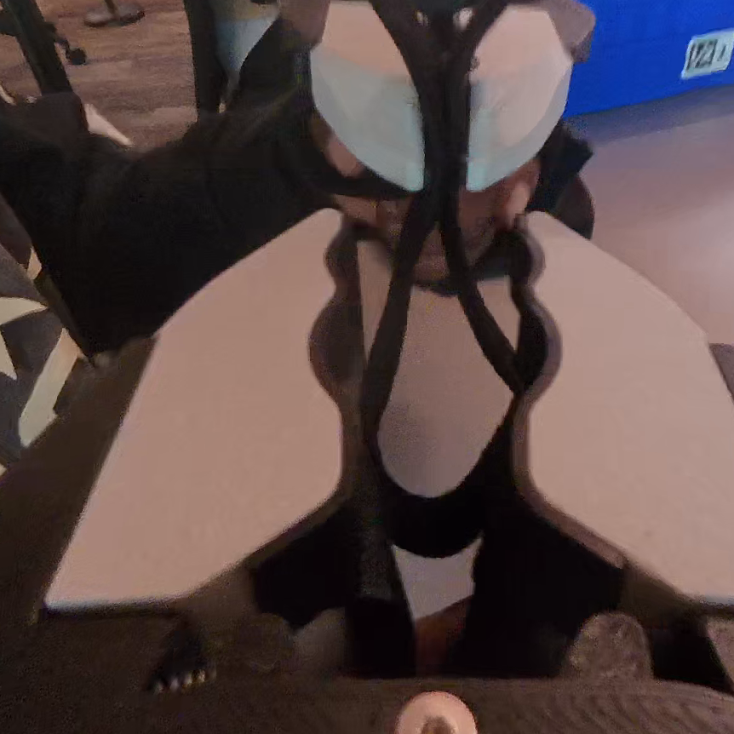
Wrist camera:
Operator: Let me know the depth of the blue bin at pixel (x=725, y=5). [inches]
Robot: 16.6
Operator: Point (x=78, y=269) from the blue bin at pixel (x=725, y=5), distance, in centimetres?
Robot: 44.5
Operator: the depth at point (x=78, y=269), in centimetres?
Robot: 35.8
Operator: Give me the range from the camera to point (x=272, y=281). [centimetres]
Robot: 10.7
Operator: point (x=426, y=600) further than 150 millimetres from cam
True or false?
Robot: true
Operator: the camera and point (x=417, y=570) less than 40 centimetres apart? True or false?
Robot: true
